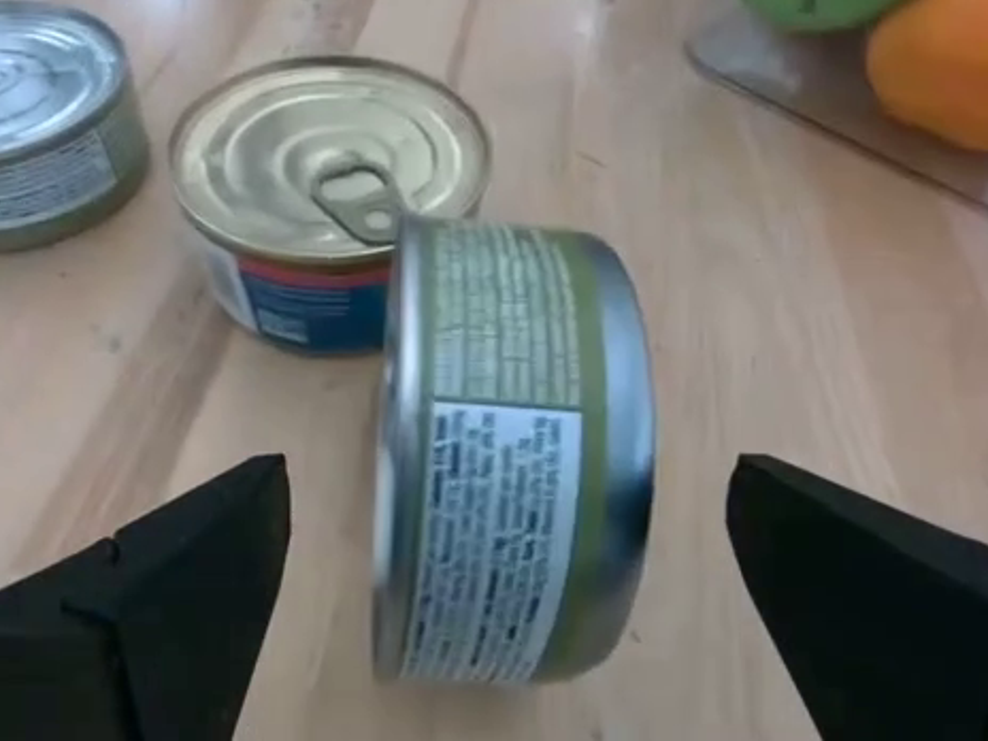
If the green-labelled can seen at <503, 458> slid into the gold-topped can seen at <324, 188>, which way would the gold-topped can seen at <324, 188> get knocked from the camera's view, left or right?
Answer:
left
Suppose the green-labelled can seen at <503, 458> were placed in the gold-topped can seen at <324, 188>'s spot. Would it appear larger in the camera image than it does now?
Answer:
no
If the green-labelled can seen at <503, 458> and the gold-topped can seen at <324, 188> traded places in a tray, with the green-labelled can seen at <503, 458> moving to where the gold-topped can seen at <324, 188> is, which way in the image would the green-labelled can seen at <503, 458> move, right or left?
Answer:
left
